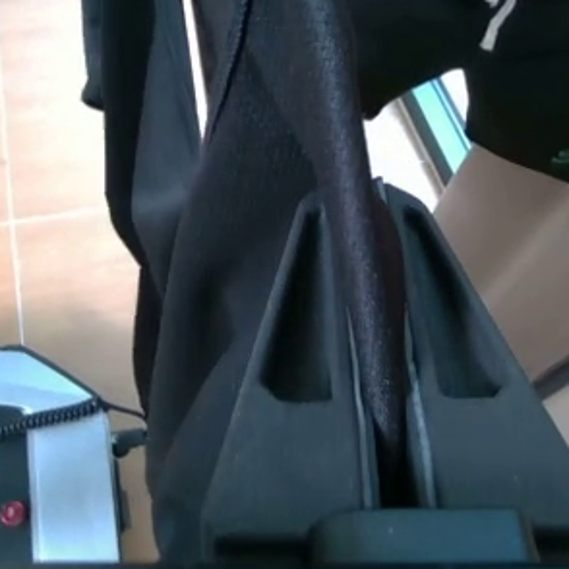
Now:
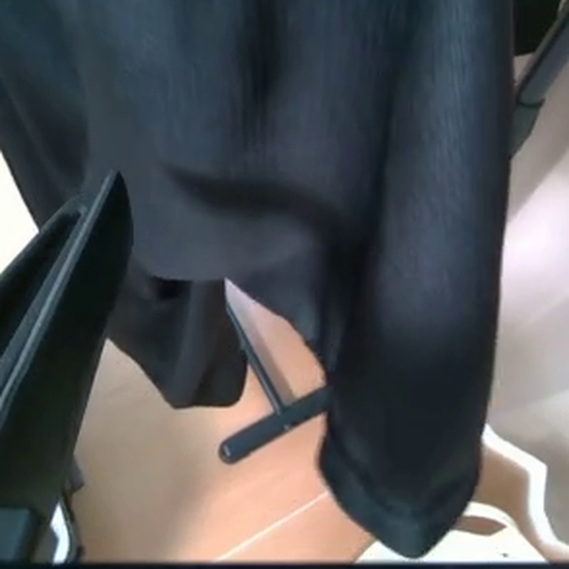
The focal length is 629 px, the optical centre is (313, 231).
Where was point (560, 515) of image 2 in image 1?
out of view
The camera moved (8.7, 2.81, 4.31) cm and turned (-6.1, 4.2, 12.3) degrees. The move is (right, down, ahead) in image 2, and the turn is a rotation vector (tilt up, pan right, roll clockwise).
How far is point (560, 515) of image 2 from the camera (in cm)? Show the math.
In image 1: out of view, so can't triangulate
Estimated depth ~ 102.8 cm
